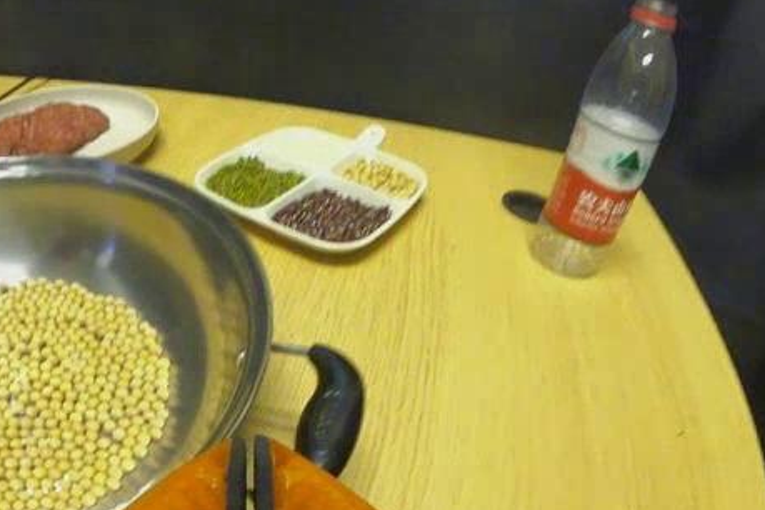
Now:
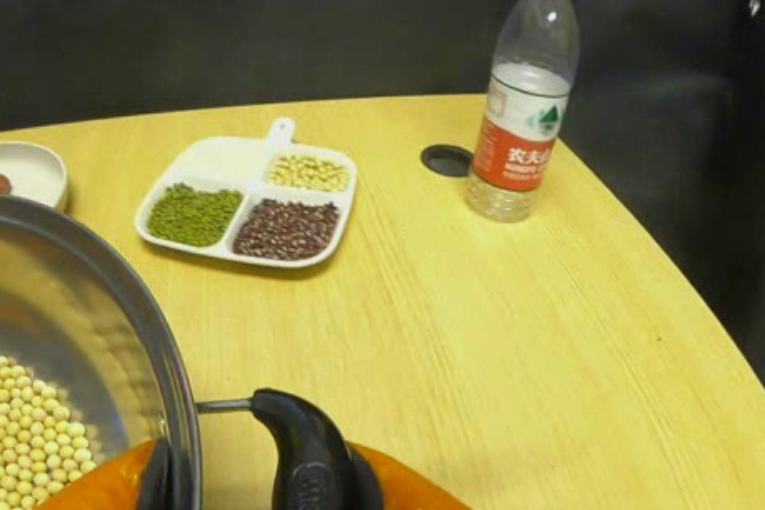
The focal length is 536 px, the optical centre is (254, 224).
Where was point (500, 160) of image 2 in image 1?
[570, 203]
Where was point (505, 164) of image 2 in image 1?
[574, 208]
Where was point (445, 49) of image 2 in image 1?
[558, 99]
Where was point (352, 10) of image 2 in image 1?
[479, 42]
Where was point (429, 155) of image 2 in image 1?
[511, 198]
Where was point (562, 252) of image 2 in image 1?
[610, 318]
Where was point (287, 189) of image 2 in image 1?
[351, 184]
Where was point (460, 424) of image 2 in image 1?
[408, 444]
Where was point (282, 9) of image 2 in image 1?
[411, 27]
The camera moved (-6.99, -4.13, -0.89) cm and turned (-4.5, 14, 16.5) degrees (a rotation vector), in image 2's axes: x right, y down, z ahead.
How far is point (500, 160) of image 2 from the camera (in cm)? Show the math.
Same point in image 1: (570, 203)
Lens distortion: too large to triangulate
Depth by eye ~ 36.9 cm
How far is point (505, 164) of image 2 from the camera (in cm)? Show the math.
Same point in image 1: (574, 208)
Lens distortion: too large to triangulate
Depth by eye ~ 36.9 cm
